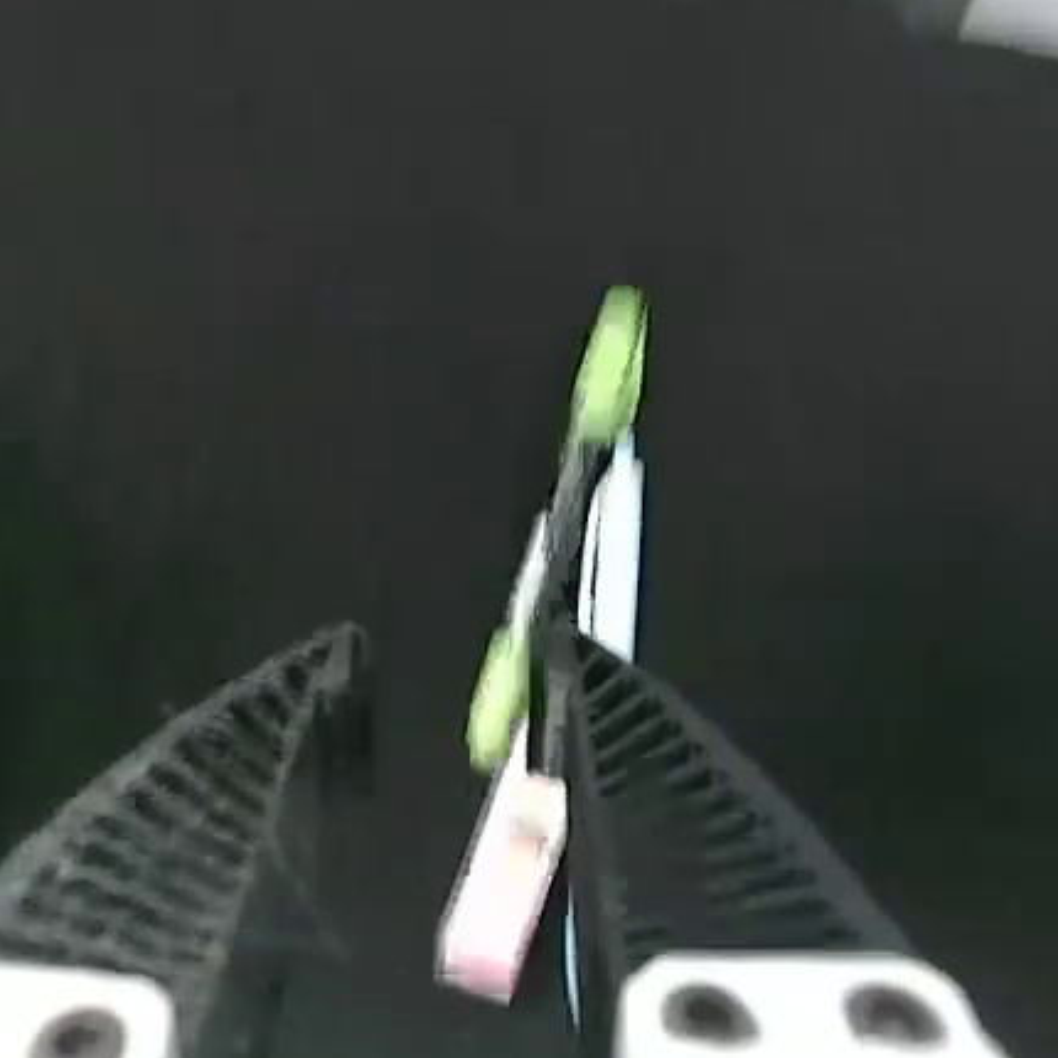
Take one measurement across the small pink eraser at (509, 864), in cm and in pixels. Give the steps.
Real span ≈ 2.0 cm
Opposite edges: (469, 850), (552, 879)
Apparent span = √((552 - 469)² + (879 - 850)²) = 88 px
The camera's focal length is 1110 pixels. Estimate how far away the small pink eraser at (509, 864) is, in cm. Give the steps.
Distance from the camera = focal length × real span / apparent span = 1110 × 2.0 / 88 = 25.2 cm
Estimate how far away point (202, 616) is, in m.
0.281
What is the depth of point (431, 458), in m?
0.303
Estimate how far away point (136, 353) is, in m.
0.311
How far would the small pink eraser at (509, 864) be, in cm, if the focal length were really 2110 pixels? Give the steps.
Distance from the camera = focal length × real span / apparent span = 2110 × 2.0 / 88 = 48.0 cm
